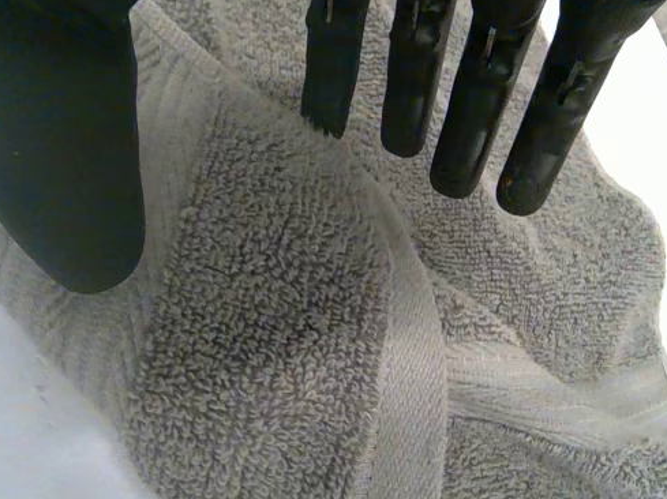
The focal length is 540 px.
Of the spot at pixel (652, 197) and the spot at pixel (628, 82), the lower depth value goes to the spot at pixel (652, 197).
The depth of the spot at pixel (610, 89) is 16.0 in.
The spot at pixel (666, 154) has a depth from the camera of 16.8 in.
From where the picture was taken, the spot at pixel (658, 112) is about 18.1 in away.
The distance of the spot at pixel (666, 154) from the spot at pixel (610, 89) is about 3.0 in.
